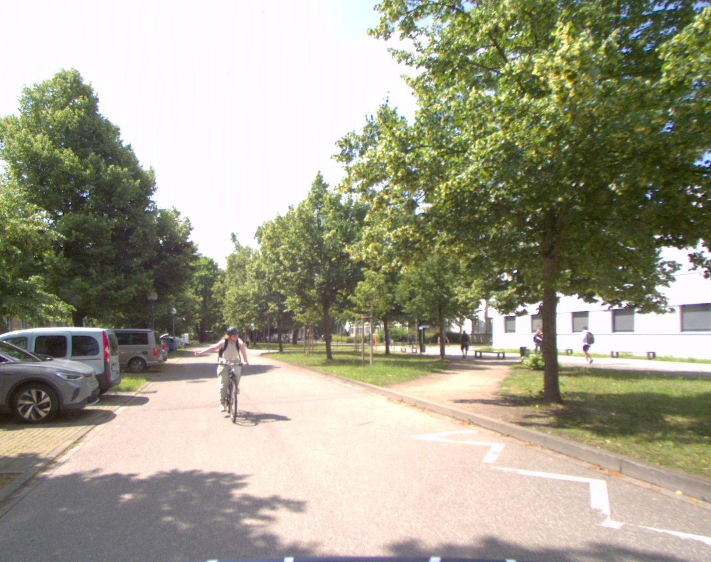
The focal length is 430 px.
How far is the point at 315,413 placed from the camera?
8.66 m

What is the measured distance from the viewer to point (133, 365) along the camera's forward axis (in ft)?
57.3

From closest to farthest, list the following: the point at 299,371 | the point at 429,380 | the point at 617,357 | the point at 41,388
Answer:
1. the point at 41,388
2. the point at 429,380
3. the point at 299,371
4. the point at 617,357

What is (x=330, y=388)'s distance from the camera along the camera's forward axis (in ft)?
40.8

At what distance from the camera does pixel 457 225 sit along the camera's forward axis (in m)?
7.36

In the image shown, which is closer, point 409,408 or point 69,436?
point 69,436

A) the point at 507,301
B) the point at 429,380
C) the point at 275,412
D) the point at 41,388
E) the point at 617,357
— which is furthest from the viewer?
the point at 617,357

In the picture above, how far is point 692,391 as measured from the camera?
11347 millimetres

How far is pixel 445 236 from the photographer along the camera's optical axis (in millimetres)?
8161

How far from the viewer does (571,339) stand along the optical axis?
33.0 m

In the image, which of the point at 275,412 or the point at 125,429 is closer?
the point at 125,429

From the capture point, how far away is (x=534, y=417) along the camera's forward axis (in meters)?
7.53

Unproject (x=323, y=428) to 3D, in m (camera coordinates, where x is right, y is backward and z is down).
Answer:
(-0.58, -7.31, 2.58)

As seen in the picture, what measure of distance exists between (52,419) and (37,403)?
391mm

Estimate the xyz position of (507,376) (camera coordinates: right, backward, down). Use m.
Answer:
(5.07, -15.56, 3.35)

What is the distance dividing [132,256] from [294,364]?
1040 centimetres

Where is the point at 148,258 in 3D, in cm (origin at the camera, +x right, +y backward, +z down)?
(-1136, -2249, -125)

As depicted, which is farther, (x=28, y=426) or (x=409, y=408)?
(x=409, y=408)

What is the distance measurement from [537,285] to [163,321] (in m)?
32.4

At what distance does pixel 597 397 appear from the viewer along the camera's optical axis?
35.1 ft

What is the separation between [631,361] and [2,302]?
28.8 m

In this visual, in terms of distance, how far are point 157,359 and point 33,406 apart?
11.7 metres

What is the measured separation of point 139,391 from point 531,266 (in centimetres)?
1117
